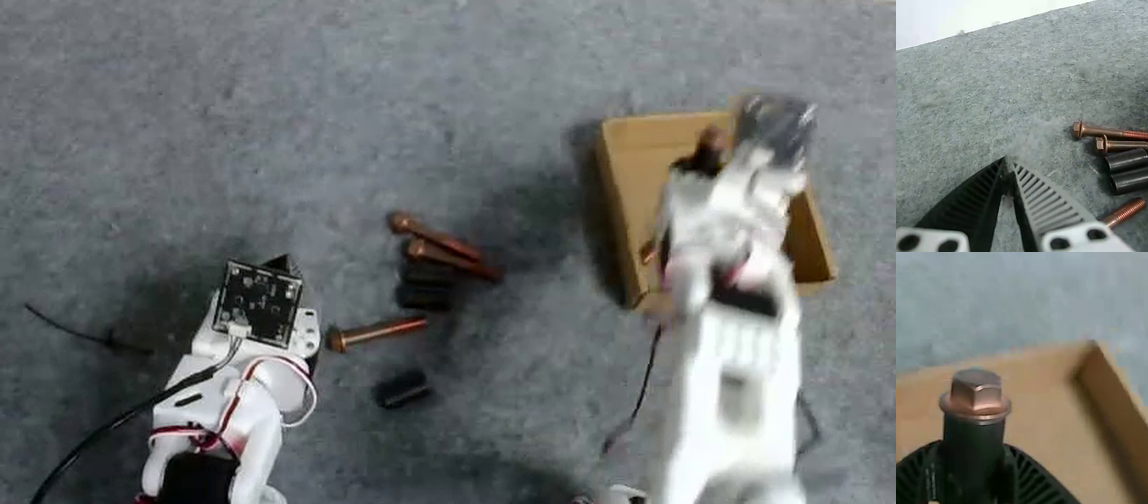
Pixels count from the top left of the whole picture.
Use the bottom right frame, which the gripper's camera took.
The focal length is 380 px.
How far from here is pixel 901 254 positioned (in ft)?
1.188

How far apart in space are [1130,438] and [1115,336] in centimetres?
11.0

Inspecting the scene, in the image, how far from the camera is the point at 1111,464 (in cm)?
25.2

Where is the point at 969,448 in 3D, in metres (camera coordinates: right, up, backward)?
(-0.016, -0.022, -0.114)

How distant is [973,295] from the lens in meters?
0.340

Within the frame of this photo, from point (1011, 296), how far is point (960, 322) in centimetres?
5.8

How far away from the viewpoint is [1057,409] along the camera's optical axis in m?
0.273

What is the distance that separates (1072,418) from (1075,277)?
0.538ft

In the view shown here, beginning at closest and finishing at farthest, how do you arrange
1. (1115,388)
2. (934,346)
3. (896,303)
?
(1115,388) → (934,346) → (896,303)

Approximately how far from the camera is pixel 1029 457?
0.119 m

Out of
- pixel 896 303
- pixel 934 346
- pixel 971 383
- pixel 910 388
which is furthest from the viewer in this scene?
pixel 896 303

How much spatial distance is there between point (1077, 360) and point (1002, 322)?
0.082 meters

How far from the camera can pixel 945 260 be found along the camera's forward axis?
1.200 feet

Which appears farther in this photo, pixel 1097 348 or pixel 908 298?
pixel 908 298

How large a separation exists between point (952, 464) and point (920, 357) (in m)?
0.186

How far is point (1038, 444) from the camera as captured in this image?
25.4 centimetres

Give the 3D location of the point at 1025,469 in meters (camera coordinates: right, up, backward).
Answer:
(0.001, -0.028, -0.116)

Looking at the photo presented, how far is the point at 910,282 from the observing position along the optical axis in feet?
1.116

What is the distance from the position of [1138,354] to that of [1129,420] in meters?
0.090

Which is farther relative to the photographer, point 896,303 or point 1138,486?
point 896,303

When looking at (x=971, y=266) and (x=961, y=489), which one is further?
(x=971, y=266)

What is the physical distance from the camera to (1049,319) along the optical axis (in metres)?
0.332

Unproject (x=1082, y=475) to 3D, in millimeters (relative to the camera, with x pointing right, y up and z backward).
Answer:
(38, -62, -245)
